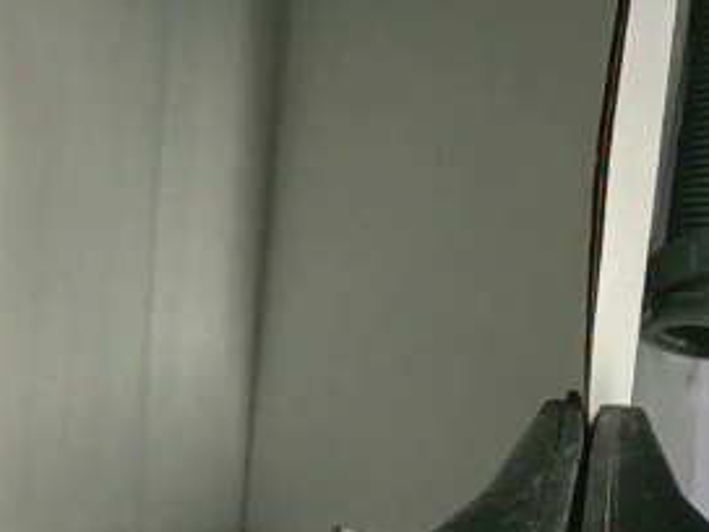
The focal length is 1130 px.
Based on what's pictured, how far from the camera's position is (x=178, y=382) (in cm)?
19.0

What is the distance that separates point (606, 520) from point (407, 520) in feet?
0.26

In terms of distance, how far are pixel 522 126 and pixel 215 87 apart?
0.179 feet

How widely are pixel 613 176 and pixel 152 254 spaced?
78 millimetres

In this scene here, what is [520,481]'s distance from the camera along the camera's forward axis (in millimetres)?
112

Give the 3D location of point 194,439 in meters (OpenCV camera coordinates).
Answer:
(-0.024, 0.028, 0.192)

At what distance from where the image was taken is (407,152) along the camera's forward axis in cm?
17.3

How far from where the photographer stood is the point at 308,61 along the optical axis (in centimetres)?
18.9

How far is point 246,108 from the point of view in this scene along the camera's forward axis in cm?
19.1

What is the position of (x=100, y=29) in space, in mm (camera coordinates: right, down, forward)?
(-34, -33, 170)

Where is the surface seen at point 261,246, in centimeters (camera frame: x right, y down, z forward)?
(-1.4, -0.3, 19.5)

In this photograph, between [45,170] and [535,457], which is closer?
[535,457]

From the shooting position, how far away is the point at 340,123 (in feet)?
0.60

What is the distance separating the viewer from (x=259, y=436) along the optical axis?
0.646 feet

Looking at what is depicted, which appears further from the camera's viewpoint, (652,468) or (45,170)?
(45,170)

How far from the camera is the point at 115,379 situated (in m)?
0.18

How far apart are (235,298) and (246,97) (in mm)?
32

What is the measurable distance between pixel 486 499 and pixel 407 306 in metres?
0.07

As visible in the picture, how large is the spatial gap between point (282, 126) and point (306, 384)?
4.2 cm

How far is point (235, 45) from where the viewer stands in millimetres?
190
